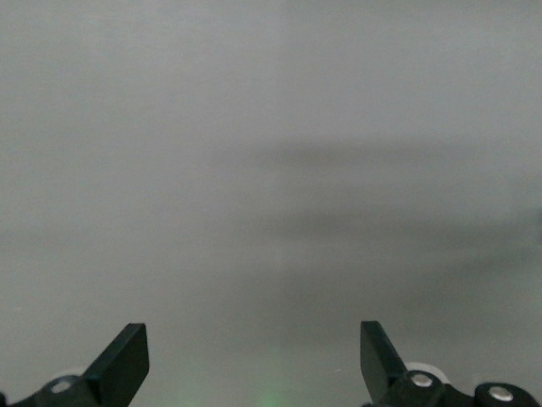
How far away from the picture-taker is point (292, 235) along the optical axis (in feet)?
1.667

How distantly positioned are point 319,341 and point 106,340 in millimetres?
324

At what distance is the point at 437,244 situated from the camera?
52.5cm

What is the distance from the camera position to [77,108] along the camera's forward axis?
0.439 metres

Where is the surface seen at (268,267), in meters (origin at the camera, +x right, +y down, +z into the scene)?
(-0.004, 0.091, 0.522)

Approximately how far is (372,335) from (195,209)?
38.3cm

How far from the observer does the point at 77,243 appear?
19.53 inches

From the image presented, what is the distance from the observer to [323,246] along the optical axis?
1.693 ft

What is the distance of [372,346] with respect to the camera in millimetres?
128

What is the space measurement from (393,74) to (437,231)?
229 mm

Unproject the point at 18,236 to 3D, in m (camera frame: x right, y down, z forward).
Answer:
(-0.336, 0.043, 0.488)

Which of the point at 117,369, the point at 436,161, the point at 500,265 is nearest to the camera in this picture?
the point at 117,369

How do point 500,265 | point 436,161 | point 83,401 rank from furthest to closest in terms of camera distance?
point 500,265
point 436,161
point 83,401

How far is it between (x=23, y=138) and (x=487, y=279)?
0.672 metres

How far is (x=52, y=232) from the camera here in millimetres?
489

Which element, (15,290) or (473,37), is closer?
(473,37)

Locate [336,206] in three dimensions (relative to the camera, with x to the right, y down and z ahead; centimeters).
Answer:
(8.9, 0.5, 49.7)

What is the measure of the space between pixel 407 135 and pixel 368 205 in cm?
10.6

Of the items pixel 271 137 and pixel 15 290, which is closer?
pixel 271 137

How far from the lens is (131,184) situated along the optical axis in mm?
473

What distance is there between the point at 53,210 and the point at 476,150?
56.5 cm

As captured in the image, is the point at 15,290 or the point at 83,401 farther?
the point at 15,290

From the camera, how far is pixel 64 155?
457 mm
